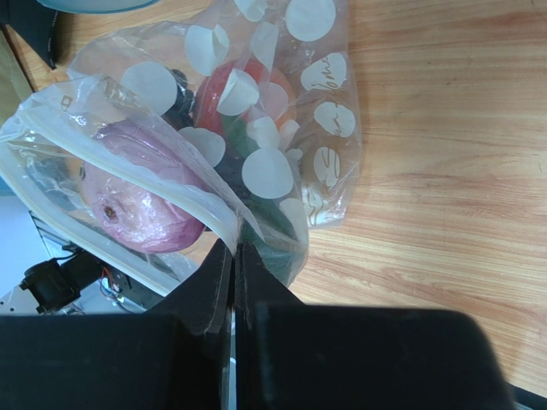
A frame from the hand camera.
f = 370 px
How far away does the point at 322,336 sit from the point where this was shot? Answer: 1.3in.
How far away does the point at 408,125 sit from the point where this was shot? Answer: 10.0in.
How far away does the point at 103,30 sit from the point where this was shot? Answer: 15.1in.
How far away does the point at 178,97 sit from the point where this was shot? Answer: 6.1in.
How far away does the point at 443,143 sit from the point where this was shot? Answer: 9.7in.
How far away does the point at 515,193 sit from the point where this was shot? Answer: 9.4in.
